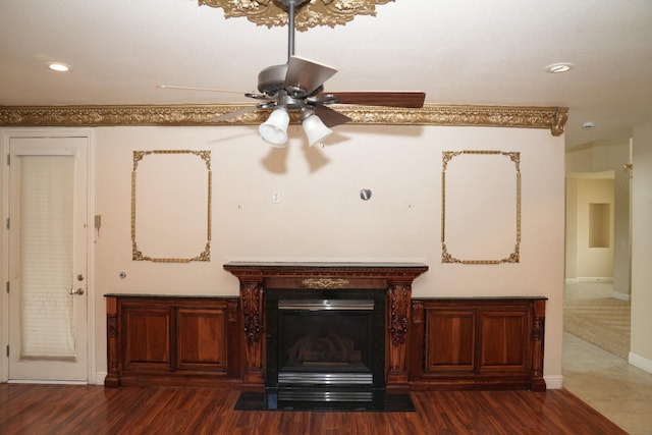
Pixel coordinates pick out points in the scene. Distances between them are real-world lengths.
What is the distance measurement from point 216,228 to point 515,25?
2791 mm

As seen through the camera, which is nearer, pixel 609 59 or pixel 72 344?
pixel 609 59

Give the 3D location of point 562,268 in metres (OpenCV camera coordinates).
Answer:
(2.21, 0.48, 3.71)

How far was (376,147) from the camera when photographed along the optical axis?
365 cm

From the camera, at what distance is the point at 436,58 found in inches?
99.5

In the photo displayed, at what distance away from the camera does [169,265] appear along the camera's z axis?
12.1ft

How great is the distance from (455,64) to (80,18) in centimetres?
221

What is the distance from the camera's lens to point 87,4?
194 centimetres

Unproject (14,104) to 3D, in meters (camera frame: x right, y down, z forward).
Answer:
(-2.84, -1.03, 3.62)

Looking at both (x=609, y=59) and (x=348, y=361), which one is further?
(x=348, y=361)

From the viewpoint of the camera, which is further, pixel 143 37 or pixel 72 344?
pixel 72 344

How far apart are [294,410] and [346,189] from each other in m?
1.92

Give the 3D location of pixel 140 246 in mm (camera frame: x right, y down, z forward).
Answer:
(-1734, 266, 3699)

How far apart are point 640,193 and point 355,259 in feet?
10.8

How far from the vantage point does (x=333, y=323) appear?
3.57 metres

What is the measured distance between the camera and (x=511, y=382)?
3.62m

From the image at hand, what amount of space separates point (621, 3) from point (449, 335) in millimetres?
2720

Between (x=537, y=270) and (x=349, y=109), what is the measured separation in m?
2.28

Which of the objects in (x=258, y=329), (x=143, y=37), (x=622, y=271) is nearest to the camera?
(x=143, y=37)

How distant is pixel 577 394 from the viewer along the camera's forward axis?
3.56 m

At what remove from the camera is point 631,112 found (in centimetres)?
371

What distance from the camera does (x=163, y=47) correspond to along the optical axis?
239 cm

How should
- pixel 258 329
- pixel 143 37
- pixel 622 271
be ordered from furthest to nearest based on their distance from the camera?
pixel 622 271 > pixel 258 329 > pixel 143 37
